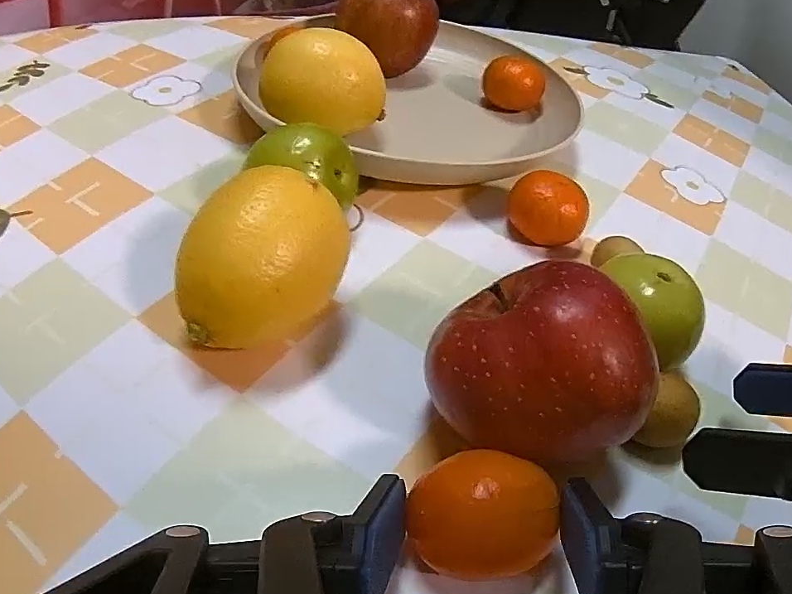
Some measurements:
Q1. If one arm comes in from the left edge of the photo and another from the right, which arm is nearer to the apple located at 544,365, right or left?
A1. Right

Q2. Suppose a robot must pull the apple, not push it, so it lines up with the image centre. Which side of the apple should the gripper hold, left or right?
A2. Left

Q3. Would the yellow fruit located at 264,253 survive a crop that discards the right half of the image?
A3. Yes

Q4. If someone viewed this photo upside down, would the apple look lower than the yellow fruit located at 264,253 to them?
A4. No

